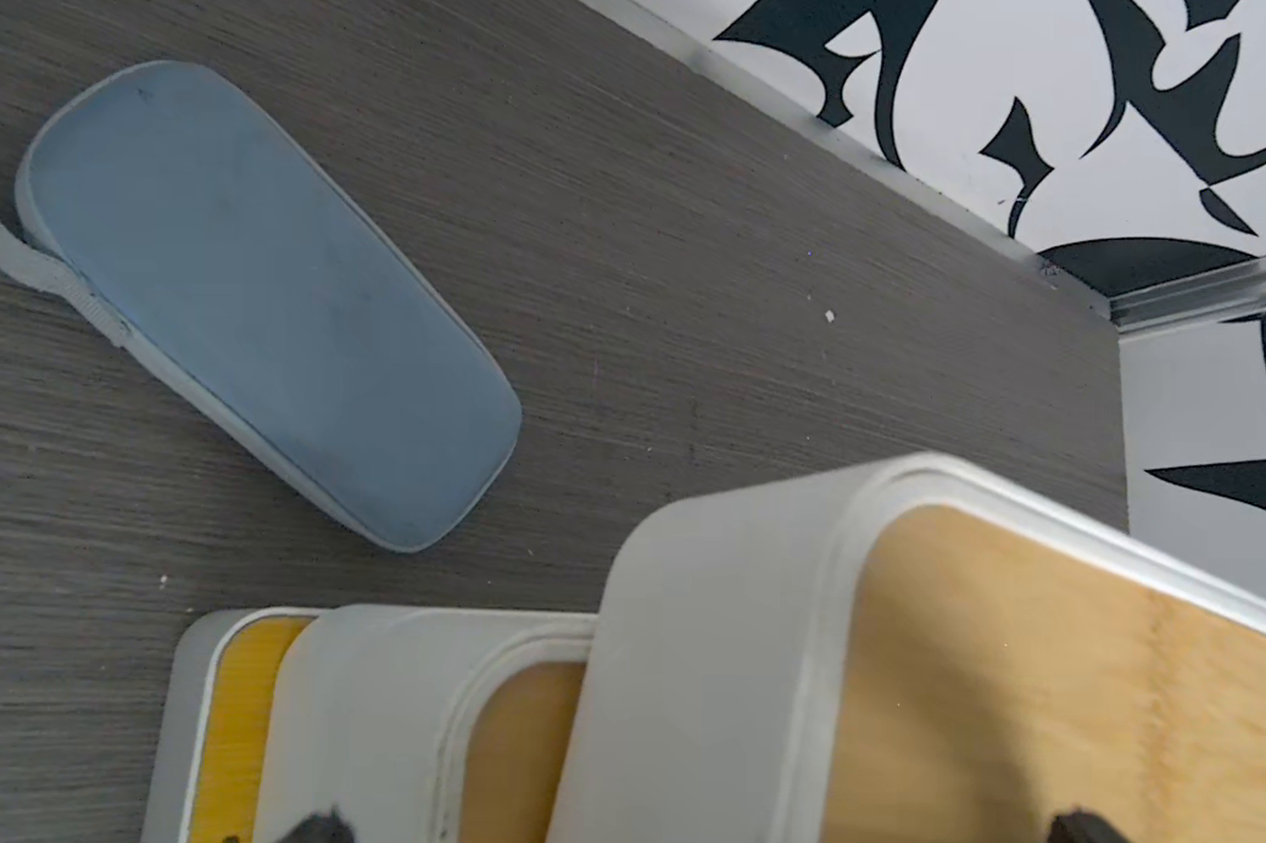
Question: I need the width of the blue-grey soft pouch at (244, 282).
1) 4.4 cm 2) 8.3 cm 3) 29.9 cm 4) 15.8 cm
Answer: 2

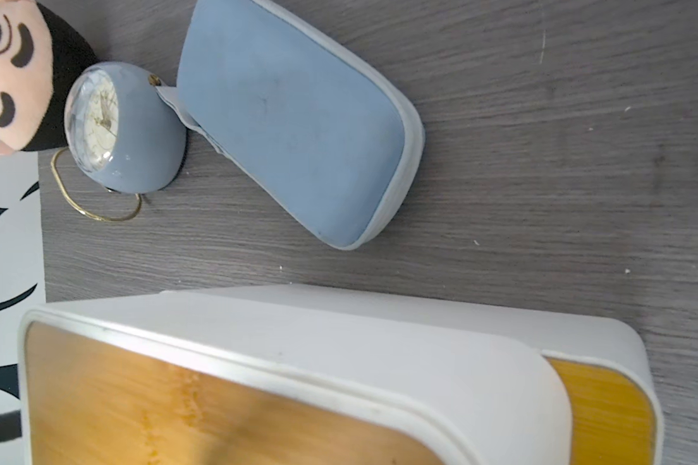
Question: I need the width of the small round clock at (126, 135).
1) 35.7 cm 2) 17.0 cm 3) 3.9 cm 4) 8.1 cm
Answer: 4

